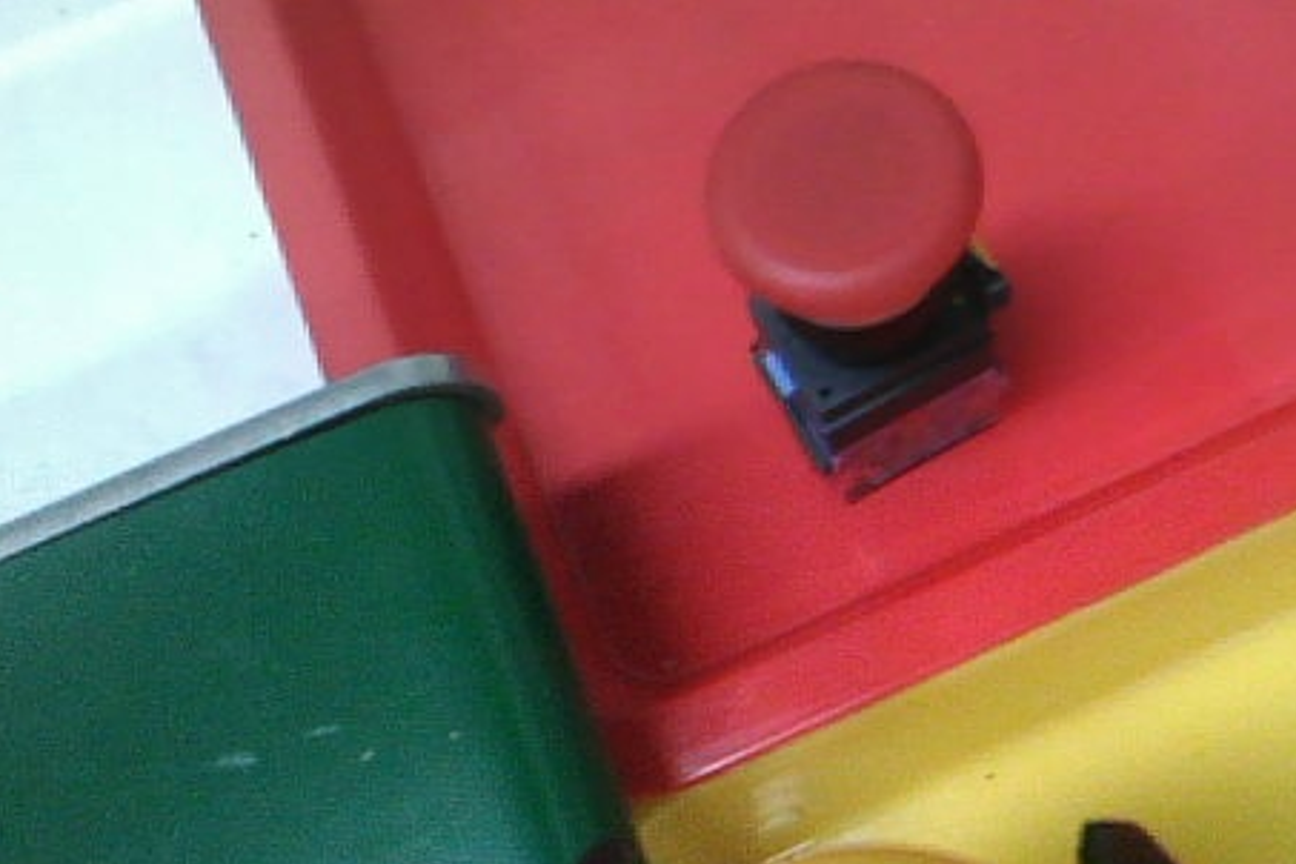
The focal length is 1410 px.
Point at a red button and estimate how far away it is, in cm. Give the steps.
Location: (845, 175)
Endpoints: (747, 286), (939, 94)
Span in pixels = sqrt((939 - 747)**2 + (286 - 94)**2) = 272 px
Physical span ~ 3.9 cm
Depth = focal length * physical span / span in pixels = 1410 * 3.9 / 272 = 20.2 cm
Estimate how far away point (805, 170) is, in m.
0.201
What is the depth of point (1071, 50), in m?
0.293
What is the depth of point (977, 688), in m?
0.229
